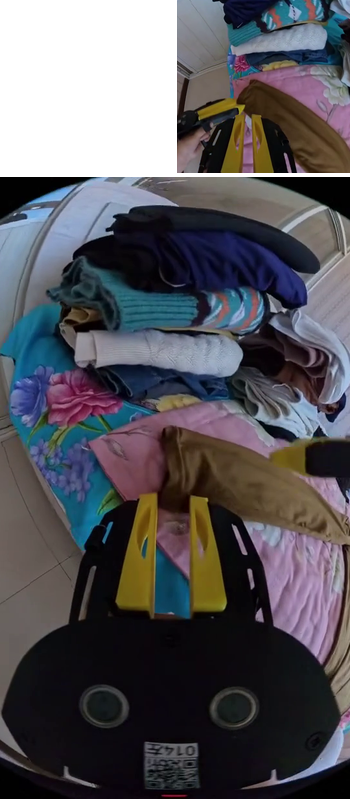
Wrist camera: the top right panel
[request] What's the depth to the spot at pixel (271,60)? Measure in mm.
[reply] It's 316 mm away.
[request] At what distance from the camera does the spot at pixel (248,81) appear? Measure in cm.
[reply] 31.9 cm, roughly.
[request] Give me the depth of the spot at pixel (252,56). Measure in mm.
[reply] The depth is 308 mm.
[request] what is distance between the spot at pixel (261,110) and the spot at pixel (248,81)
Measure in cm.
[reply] About 11.8 cm.
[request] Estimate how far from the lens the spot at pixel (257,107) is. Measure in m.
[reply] About 0.250 m from the camera.
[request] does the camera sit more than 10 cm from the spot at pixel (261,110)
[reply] Yes
